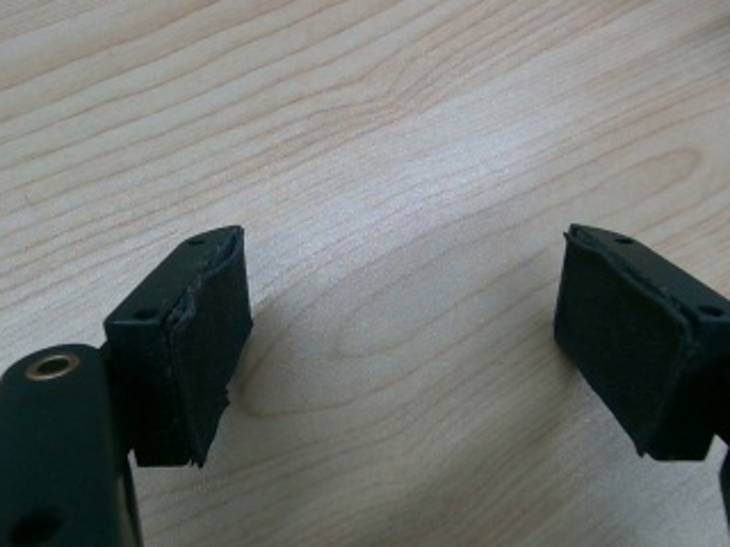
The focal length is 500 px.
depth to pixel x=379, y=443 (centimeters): 9.4
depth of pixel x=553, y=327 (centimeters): 10.4
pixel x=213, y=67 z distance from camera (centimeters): 13.7
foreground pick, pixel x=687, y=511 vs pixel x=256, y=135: pixel x=687, y=511
